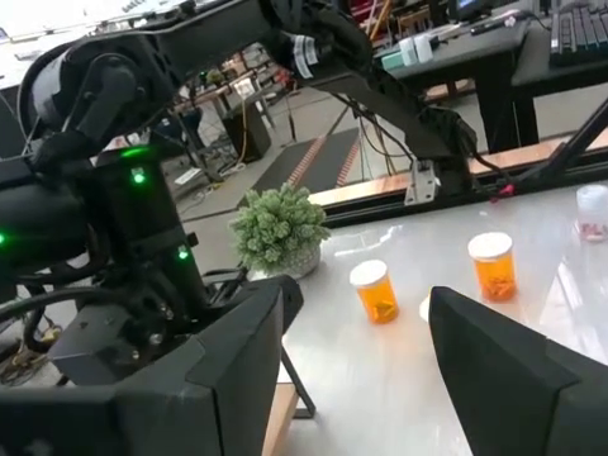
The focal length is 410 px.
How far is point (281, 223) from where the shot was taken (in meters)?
0.597

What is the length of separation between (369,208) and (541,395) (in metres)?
0.708

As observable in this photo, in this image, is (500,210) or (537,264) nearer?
(537,264)

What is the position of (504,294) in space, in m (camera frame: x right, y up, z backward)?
(0.231, -0.076, -0.460)

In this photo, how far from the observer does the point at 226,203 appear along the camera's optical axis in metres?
3.760

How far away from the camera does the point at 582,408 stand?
5.1cm

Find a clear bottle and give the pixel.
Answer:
(592, 212)

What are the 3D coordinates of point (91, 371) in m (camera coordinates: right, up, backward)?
(-0.121, -0.082, -0.237)

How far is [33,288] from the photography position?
248 mm

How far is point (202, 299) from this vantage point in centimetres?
29.7

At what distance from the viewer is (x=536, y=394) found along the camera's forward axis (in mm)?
60

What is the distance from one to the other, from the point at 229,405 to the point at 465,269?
53.0cm

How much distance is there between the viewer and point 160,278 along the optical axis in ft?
0.901

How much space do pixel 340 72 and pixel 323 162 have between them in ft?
10.571

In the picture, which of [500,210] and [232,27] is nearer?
[232,27]

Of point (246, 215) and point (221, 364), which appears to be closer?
point (221, 364)

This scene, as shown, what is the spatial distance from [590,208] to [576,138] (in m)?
0.149

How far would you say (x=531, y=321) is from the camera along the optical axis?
1.410ft
